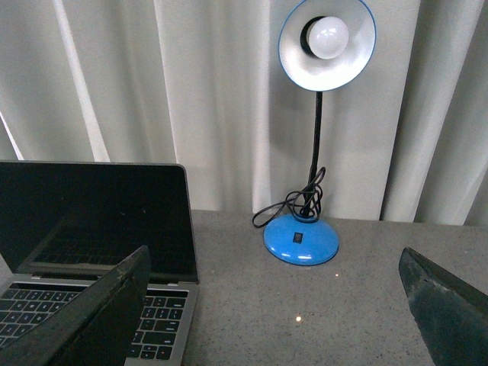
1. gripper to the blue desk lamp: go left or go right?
right
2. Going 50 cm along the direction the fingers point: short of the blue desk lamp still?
no
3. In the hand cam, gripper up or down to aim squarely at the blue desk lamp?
up
